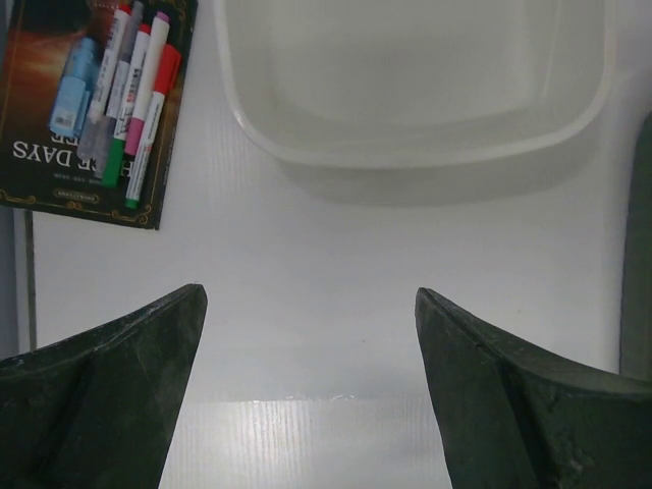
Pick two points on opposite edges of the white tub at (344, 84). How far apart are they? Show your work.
True size ≈ 26.8 cm
Edges: (225, 84), (609, 84)
Size in pixels = 609 - 225 = 384 px
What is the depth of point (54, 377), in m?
0.070
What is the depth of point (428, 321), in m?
0.134
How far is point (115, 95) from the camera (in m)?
0.340
